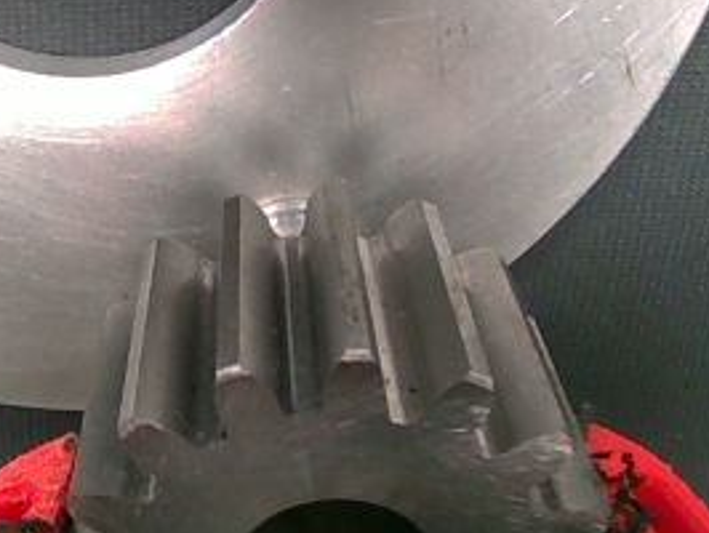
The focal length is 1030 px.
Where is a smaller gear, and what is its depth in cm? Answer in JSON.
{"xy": [334, 489], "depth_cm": 7.5}
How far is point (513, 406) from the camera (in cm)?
7.6
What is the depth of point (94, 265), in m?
0.12
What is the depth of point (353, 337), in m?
0.07
